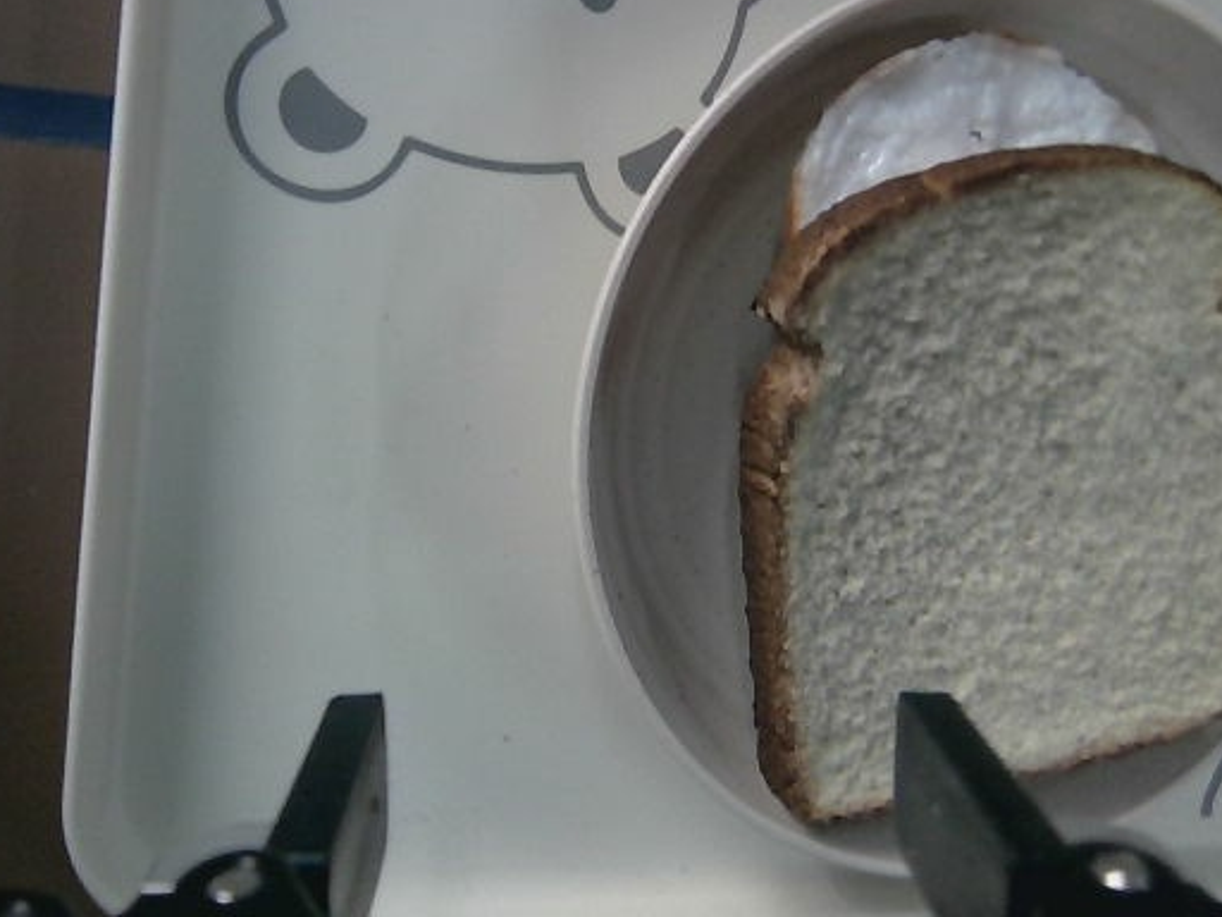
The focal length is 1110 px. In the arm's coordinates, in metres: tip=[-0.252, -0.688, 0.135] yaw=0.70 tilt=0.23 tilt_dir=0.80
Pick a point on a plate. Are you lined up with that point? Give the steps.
Plate: pixel (676, 342)
Spot straight below the gripper: (539, 604)
Gap right in the picture ≈ 0.028 m
Gap up in the picture ≈ 0.054 m
Picture right, in the arm's axes = (cos(yaw), sin(yaw)) = (cos(0.70), sin(0.70)) = (0.765, 0.644)
Picture up, in the arm's axes = (-sin(yaw), cos(yaw)) = (-0.644, 0.765)
Move = gap right · picture right + gap up · picture up = 0.028 · (0.765, 0.644) + 0.054 · (-0.644, 0.765) = (-0.013, 0.059) m
New position = tip + move = (-0.252, -0.688) + (-0.013, 0.059) = (-0.265, -0.629) m
Length of the move = √((-0.013)² + 0.059²) = 0.060 m
Lined up (within 0.02 m)? 0.060 ≥ 0.02, so no
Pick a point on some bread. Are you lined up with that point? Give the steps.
Bread: pixel (1006, 402)
Spot straight below the gripper: (539, 604)
Gap right in the picture ≈ 0.087 m
Gap up in the picture ≈ 0.040 m
Picture right, in the arm's axes = (cos(yaw), sin(yaw)) = (cos(0.70), sin(0.70)) = (0.765, 0.644)
Picture up, in the arm's axes = (-sin(yaw), cos(yaw)) = (-0.644, 0.765)
Move = gap right · picture right + gap up · picture up = 0.087 · (0.765, 0.644) + 0.040 · (-0.644, 0.765) = (0.041, 0.087) m
New position = tip + move = (-0.252, -0.688) + (0.041, 0.087) = (-0.211, -0.601) m
Length of the move = √(0.041² + 0.087²) = 0.096 m
Lined up (within 0.02 m)? 0.096 ≥ 0.02, so no
